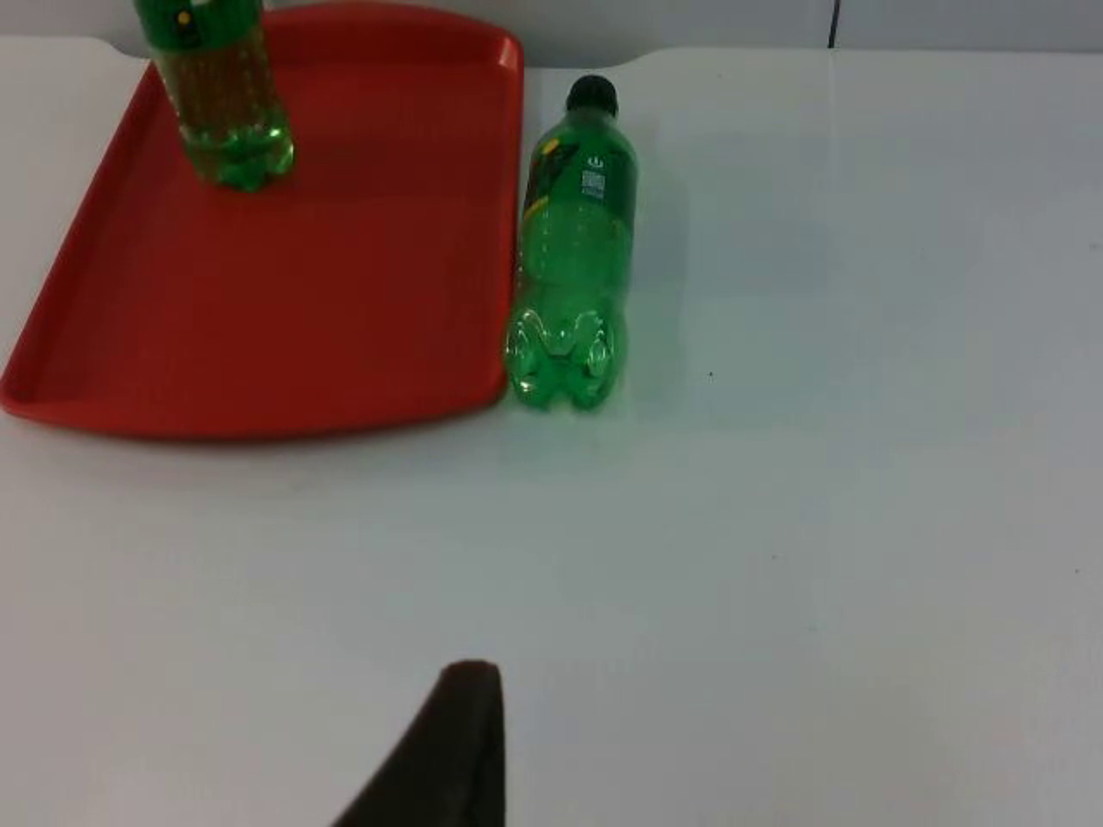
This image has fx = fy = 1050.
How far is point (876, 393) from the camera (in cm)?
51.3
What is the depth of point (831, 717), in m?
0.407
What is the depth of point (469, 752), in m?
0.094
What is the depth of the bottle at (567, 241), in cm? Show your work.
True size: about 5.6 cm
Endpoints: (521, 236), (631, 248)
Apparent size = sqrt((631 - 521)^2 + (248 - 236)^2) = 111 px
Depth = focal length * true size / apparent size = 1050 * 5.6 / 111 = 53.0 cm
